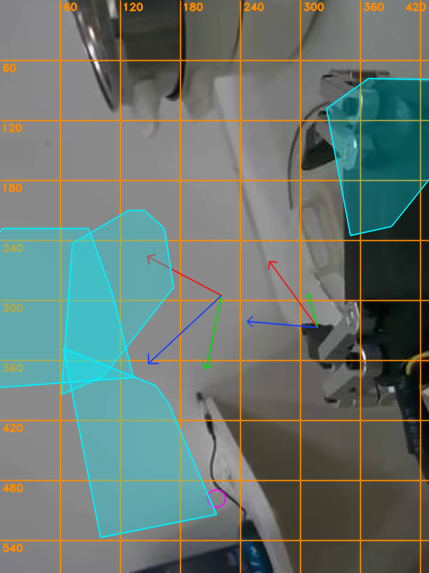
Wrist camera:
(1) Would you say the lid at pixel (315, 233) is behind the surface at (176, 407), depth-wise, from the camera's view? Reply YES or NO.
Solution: NO
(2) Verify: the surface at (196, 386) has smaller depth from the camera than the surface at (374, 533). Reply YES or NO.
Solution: YES
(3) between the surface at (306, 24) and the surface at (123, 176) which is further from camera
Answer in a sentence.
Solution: Given the surface at (306, 24) and the surface at (123, 176), the farther one from the lens is the surface at (123, 176).
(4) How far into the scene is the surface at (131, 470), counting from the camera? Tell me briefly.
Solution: The surface at (131, 470) sits 77.9 cm from the camera.
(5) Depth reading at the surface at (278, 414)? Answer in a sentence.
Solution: The camera is separated from the surface at (278, 414) by 83.7 cm.
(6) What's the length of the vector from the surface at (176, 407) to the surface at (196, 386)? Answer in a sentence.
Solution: The 3D distance between the surface at (176, 407) and the surface at (196, 386) comes to 5.5 cm.
